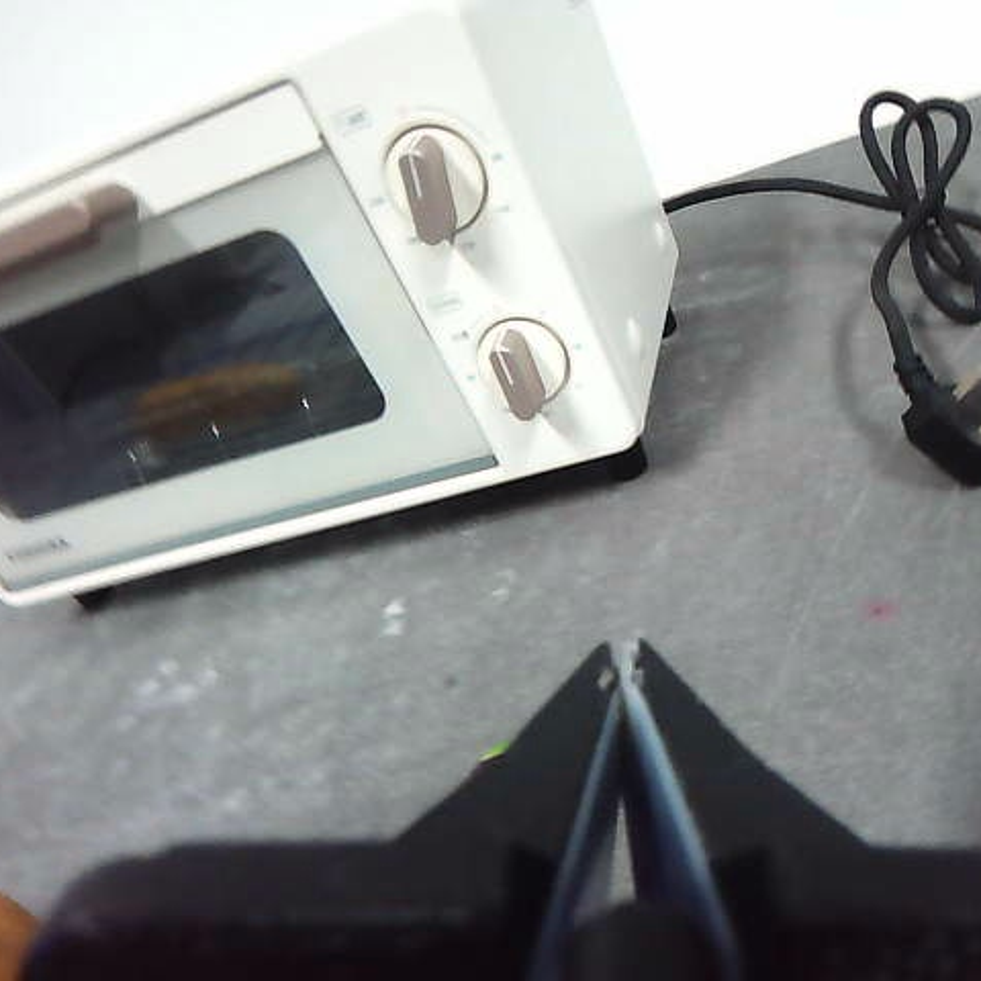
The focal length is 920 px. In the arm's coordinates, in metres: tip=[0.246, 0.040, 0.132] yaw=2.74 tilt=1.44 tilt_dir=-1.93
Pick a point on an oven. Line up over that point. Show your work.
Oven: pixel (303, 307)
Where the gripper would land: below the image
Gap right in the image ≈ -0.127 m
Gap up in the image ≈ 0.245 m
Image right, in the arm's axes = (cos(yaw), sin(yaw)) = (cos(2.74), sin(2.74)) = (-0.920, 0.391)
Image up, in the arm's axes = (-sin(yaw), cos(yaw)) = (-0.391, -0.920)
Move = gap right × image right + gap up × image up = -0.127 × (-0.920, 0.391) + 0.245 × (-0.391, -0.920) = (0.021, -0.275) m
Target = tip + move = (0.246, 0.040) + (0.021, -0.275) = (0.267, -0.235) m
Length of the move = √(0.021² + (-0.275)²) = 0.276 m
Already lined up (within 0.02 m)? 0.276 ≥ 0.02, so no
